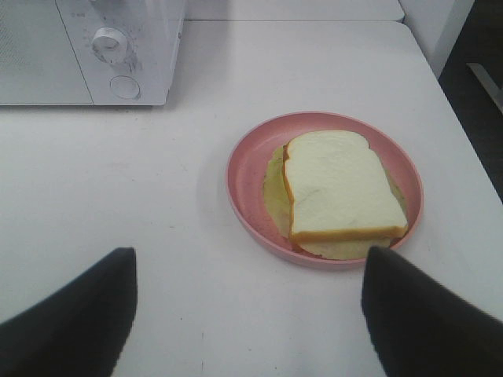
* **side shift to align with the sandwich located at (340, 192):** Right by 4in
* **distance, fingertips to the round pink plate located at (244, 168):** 13in
* **jaw tips to the sandwich located at (340, 192) forward along the approach axis:** 10in
